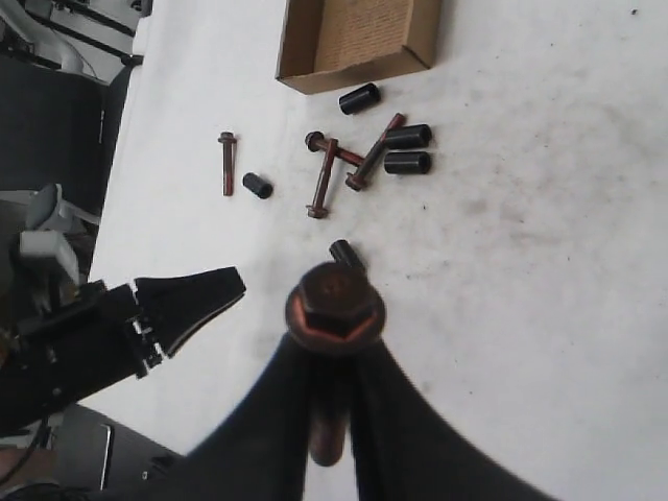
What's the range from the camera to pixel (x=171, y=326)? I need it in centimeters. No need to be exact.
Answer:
about 35 cm
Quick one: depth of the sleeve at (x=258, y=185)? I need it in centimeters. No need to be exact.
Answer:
about 52 cm
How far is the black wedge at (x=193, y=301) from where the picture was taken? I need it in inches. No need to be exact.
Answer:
about 14 in
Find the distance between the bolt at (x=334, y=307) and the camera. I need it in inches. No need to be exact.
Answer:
about 4 in
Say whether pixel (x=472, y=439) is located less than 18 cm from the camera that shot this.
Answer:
no
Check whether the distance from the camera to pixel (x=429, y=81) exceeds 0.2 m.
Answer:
yes
